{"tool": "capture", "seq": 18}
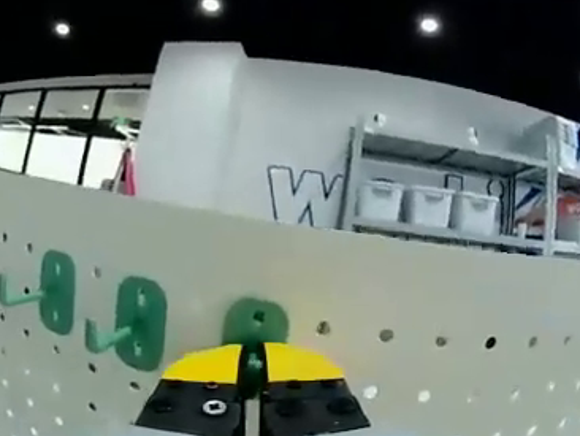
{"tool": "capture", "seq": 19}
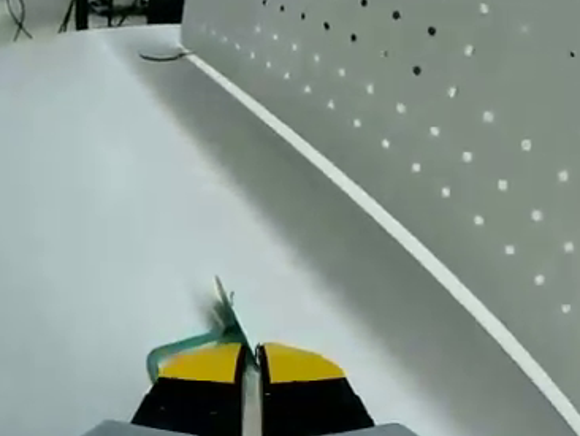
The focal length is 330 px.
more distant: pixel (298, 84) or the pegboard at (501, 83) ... pixel (298, 84)
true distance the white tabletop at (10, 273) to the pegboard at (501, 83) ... 10.4 inches
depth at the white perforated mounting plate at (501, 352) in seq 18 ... 4.7 inches
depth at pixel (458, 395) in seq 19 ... 5.5 inches
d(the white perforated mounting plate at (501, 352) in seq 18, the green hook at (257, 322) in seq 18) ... 4.4 inches
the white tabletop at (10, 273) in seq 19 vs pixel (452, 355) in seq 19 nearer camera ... the white tabletop at (10, 273) in seq 19
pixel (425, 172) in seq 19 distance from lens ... 7.5 inches
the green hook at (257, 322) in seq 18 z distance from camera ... 5.1 inches
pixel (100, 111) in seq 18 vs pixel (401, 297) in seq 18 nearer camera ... pixel (401, 297) in seq 18
